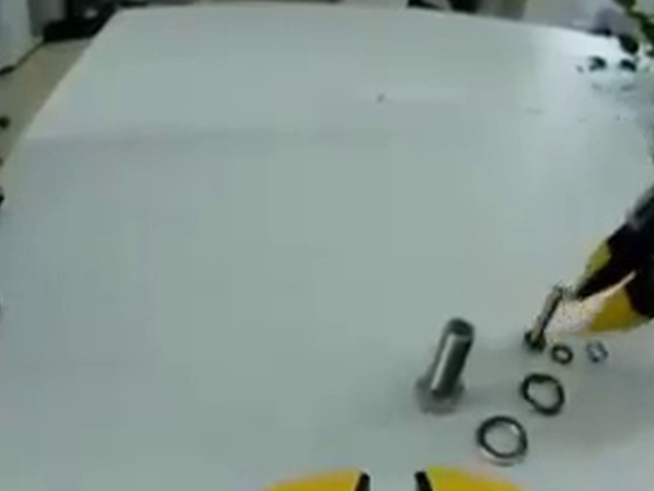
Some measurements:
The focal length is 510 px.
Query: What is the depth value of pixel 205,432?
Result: 11.7 inches.
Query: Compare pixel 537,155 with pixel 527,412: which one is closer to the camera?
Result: Pixel 527,412.
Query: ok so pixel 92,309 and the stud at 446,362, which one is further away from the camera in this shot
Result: Pixel 92,309.
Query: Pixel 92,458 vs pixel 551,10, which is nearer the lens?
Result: Pixel 92,458.
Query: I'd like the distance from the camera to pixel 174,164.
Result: 21.0 inches.
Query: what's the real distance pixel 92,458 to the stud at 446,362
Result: 9.0 inches.
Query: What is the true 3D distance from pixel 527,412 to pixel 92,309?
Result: 13.0 inches.
